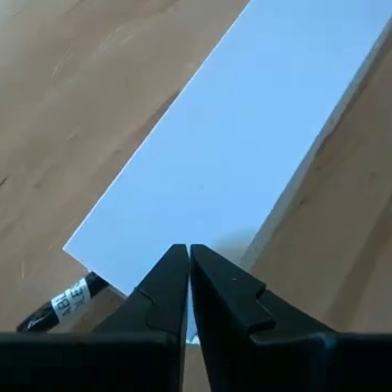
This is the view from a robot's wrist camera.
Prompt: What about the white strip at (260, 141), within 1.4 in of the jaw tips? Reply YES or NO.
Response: NO

